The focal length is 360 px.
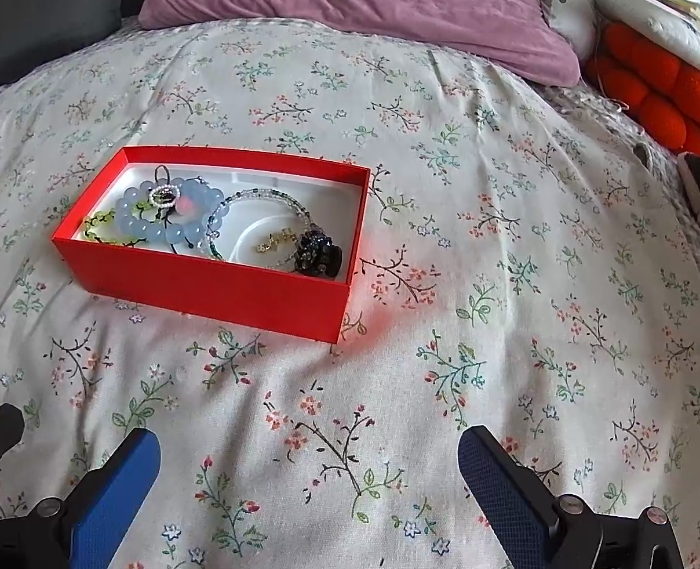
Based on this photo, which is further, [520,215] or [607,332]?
[520,215]

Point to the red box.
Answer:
(217, 285)

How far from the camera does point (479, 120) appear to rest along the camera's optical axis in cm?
33.8

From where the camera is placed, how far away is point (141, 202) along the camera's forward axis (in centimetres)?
19.4

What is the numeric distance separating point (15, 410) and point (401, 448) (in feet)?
0.615

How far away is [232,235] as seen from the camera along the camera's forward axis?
19.4cm

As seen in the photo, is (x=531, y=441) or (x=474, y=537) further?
(x=531, y=441)

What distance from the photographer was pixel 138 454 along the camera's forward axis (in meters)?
0.078

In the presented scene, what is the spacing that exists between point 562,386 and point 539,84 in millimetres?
597

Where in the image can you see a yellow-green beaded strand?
[98,221]

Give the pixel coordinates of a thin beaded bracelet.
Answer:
(252, 199)

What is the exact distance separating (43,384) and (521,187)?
16.08 inches

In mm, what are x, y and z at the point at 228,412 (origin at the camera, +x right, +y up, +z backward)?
(-62, -65, -166)

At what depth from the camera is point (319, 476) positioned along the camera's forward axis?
0.505 feet

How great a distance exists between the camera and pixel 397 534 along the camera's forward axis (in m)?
0.140

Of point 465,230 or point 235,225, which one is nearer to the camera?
point 235,225

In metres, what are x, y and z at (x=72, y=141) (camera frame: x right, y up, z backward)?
(-0.294, 0.170, -0.281)

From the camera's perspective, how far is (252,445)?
0.159 metres

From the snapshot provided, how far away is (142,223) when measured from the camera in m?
0.177

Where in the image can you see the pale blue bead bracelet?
[168,213]

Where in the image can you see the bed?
(513, 326)

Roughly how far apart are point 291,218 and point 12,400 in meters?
0.219
